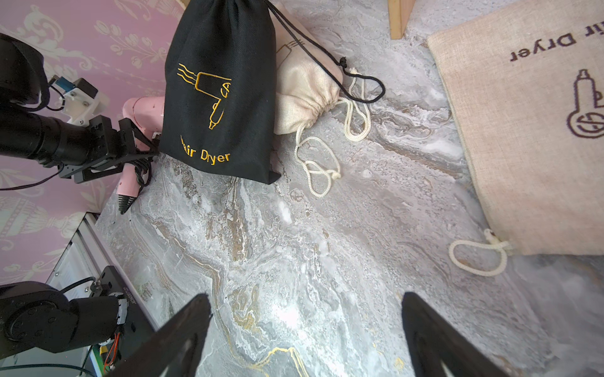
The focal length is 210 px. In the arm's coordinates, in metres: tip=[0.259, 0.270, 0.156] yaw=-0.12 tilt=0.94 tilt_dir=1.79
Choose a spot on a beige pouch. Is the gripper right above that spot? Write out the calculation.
Beige pouch: pixel (521, 60)
Going straight down, the gripper lands at: (362, 293)
Error right in the picture ≈ 0.182 m
Error up in the picture ≈ 0.204 m
Picture right, in the arm's axes = (cos(yaw), sin(yaw)) = (cos(-0.12), sin(-0.12)) = (0.993, -0.120)
Picture up, in the arm's axes = (-sin(yaw), cos(yaw)) = (0.120, 0.993)
Move = error right * picture right + error up * picture up = 0.182 * (0.993, -0.120) + 0.204 * (0.120, 0.993) = (0.205, 0.181) m
Goal = tip + move = (0.259, 0.270) + (0.205, 0.181) = (0.464, 0.451) m
Length of the move = sqrt(0.205^2 + 0.181^2) = 0.273 m
Lined up (within 0.02 m)? 0.273 >= 0.02, so no
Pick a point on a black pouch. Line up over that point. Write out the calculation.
Black pouch: pixel (219, 112)
Going straight down, the gripper lands at: (362, 293)
Error right in the picture ≈ -0.141 m
Error up in the picture ≈ 0.193 m
Picture right, in the arm's axes = (cos(yaw), sin(yaw)) = (cos(-0.12), sin(-0.12)) = (0.993, -0.120)
Picture up, in the arm's axes = (-sin(yaw), cos(yaw)) = (0.120, 0.993)
Move = error right * picture right + error up * picture up = -0.141 * (0.993, -0.120) + 0.193 * (0.120, 0.993) = (-0.117, 0.209) m
Goal = tip + move = (0.259, 0.270) + (-0.117, 0.209) = (0.142, 0.479) m
Length of the move = sqrt((-0.117)^2 + 0.209^2) = 0.240 m
Lined up before the move (within 0.02 m)? 0.240 >= 0.02, so no
